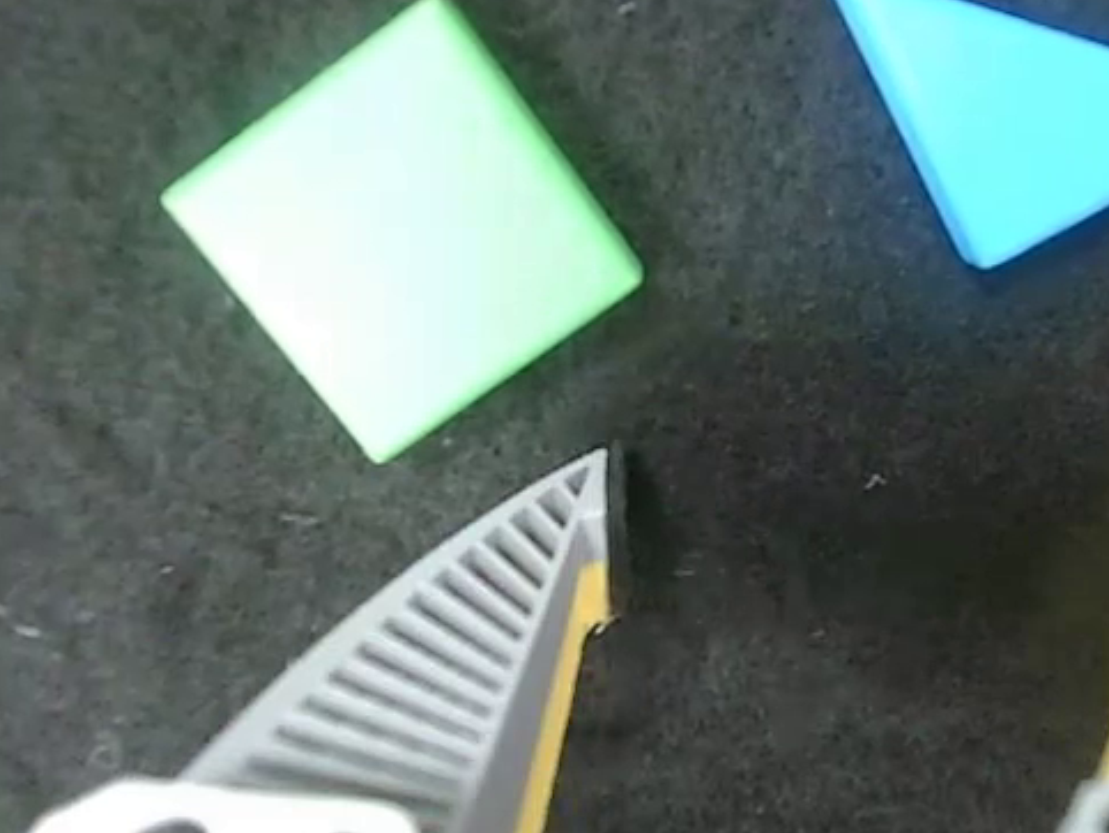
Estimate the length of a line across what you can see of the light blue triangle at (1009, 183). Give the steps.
Physical size ≈ 2.4 cm
Edge pixels: (983, 267), (1059, 31)
Size in pixels = sqrt((1059 - 983)^2 + (267 - 31)^2) = 248 px
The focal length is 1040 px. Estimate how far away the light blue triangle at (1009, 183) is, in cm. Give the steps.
Depth = focal length * physical size / size in pixels = 1040 * 2.4 / 248 = 10.1 cm
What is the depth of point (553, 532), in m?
0.109
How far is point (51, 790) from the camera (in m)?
0.131
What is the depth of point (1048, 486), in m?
0.124
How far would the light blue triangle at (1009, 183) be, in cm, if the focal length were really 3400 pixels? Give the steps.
Depth = focal length * physical size / size in pixels = 3400 * 2.4 / 248 = 32.9 cm
